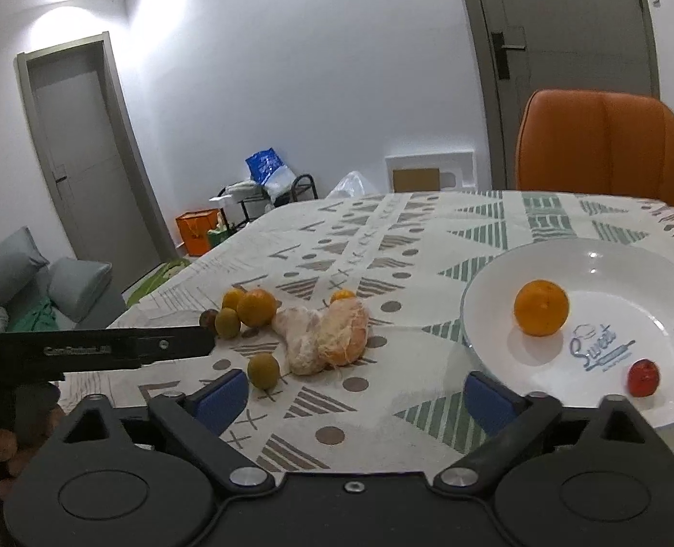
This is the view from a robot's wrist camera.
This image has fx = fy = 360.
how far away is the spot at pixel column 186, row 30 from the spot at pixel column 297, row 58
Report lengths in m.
About 0.92m.

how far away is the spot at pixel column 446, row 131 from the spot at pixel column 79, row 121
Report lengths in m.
About 2.49m.

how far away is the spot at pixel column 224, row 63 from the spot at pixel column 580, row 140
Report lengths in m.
About 2.03m.

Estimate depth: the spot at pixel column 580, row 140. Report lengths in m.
Its depth is about 0.58m.

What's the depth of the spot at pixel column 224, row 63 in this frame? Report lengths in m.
Depth: 1.87m.

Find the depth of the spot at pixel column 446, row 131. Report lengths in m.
Somewhere near 1.58m.

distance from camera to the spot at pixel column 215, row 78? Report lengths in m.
I'd estimate 1.95m.

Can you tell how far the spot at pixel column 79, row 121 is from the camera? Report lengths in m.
1.97m from the camera.

